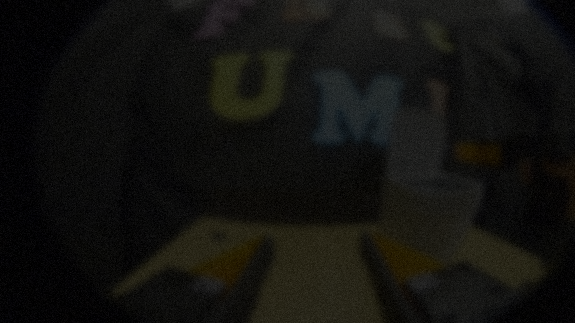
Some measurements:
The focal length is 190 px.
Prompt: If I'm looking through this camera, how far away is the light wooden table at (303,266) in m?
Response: 0.462

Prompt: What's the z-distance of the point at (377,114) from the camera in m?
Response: 0.588

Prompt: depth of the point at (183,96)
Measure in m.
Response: 0.636

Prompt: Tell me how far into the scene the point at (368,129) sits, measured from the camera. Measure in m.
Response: 0.611

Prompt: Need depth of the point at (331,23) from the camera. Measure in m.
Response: 0.540

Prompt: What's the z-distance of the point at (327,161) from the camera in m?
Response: 0.654

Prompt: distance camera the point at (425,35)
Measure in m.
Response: 0.468

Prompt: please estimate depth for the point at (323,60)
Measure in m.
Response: 0.579

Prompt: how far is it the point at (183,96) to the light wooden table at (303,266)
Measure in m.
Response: 0.800

